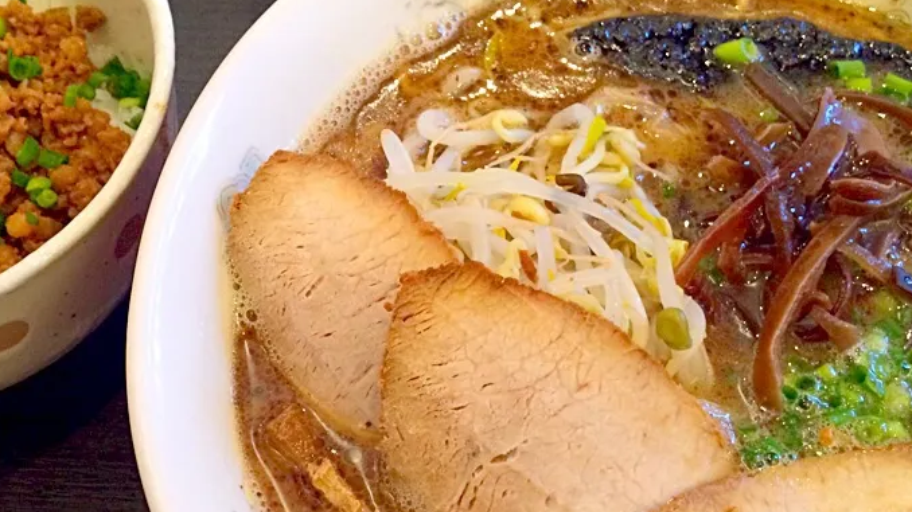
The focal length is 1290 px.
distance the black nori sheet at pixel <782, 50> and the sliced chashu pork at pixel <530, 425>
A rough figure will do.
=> 0.11 m
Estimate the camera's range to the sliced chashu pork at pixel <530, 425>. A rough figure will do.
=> 0.24 m
